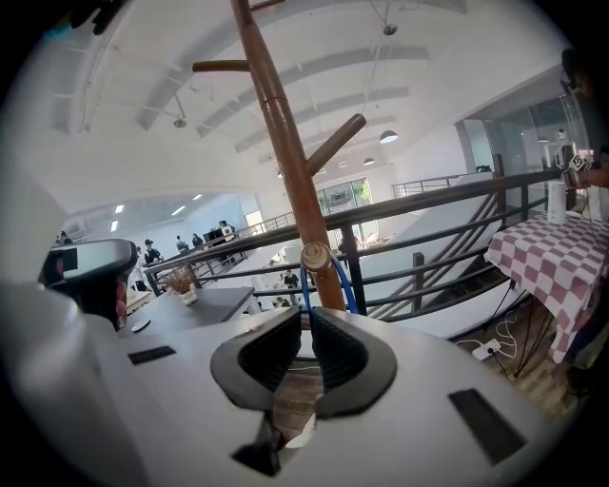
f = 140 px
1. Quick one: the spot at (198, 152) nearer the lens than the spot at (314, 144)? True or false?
true
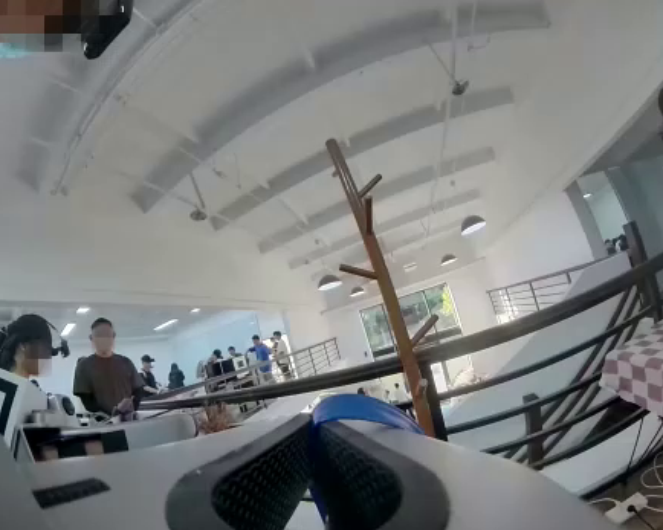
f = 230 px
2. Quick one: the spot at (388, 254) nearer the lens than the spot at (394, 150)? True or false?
false
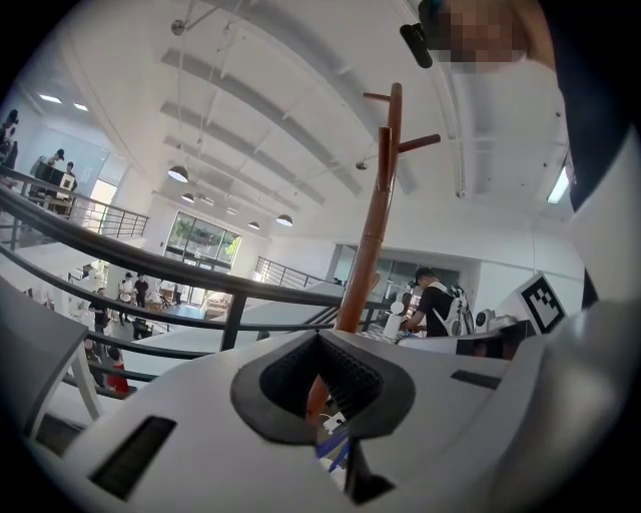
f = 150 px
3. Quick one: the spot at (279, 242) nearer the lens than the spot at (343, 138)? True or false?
false
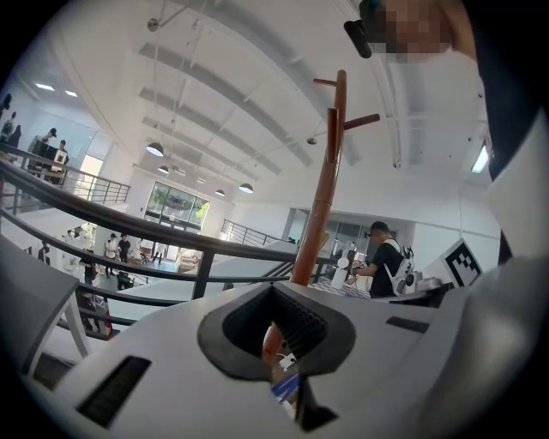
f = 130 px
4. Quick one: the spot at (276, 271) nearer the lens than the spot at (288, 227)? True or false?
true
